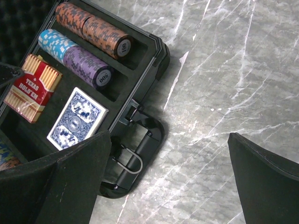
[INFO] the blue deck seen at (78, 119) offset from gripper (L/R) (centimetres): left: 13.5
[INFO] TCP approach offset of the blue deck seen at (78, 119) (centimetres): 9.4
